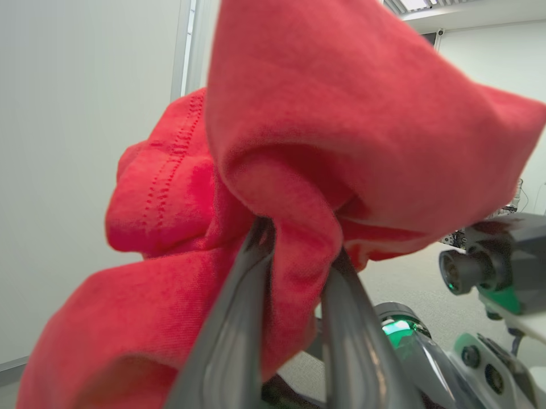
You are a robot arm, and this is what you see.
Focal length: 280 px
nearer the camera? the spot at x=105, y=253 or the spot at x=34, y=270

the spot at x=34, y=270

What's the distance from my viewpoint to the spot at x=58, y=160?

636mm

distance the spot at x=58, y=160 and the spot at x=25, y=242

200mm

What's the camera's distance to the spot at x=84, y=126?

653mm

